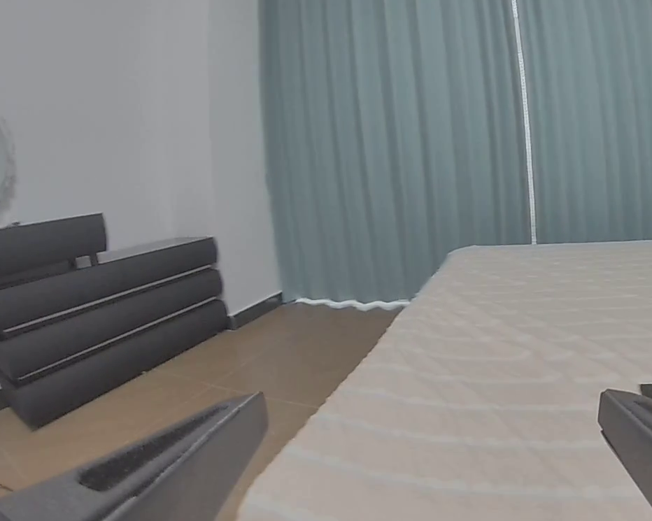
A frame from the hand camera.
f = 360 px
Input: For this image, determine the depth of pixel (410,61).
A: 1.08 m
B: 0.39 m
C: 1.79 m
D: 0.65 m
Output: C
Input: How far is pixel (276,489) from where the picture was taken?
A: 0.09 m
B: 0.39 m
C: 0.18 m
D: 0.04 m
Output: B
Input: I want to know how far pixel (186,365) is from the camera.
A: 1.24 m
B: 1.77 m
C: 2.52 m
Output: B
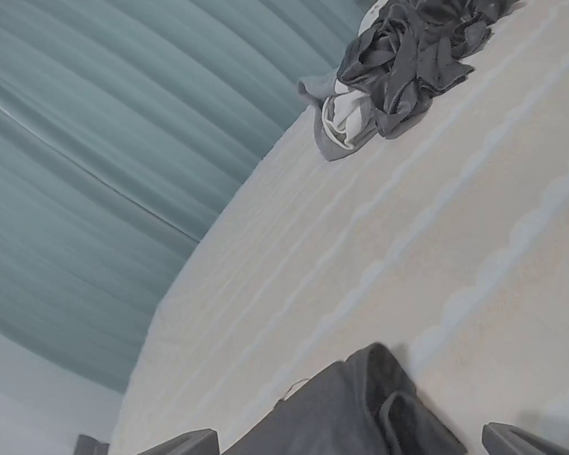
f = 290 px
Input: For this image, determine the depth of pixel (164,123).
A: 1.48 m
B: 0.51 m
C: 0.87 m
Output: A
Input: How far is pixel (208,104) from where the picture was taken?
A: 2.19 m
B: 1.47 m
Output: B
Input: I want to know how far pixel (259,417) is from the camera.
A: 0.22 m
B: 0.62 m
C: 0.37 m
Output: A
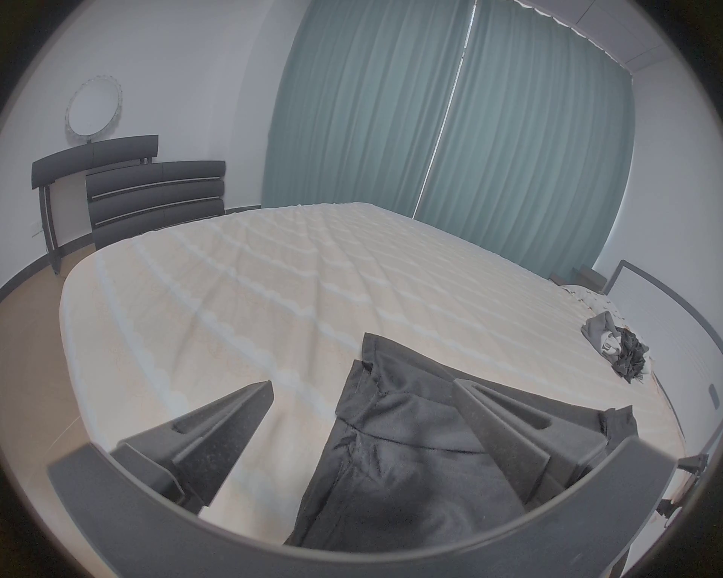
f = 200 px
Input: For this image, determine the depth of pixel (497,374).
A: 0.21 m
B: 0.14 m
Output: A
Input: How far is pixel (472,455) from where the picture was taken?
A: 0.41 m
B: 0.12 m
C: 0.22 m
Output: B
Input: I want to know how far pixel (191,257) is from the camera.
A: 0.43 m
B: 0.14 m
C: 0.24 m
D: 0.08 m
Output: C
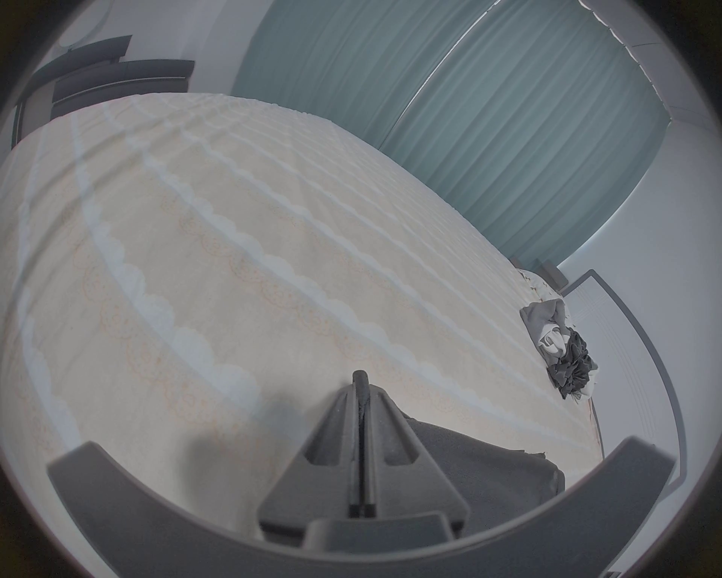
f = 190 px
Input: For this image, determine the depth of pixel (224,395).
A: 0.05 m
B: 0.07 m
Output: B
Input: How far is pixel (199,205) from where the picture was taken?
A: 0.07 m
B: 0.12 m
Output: B
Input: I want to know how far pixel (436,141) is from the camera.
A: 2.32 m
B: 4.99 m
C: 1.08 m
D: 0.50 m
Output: C
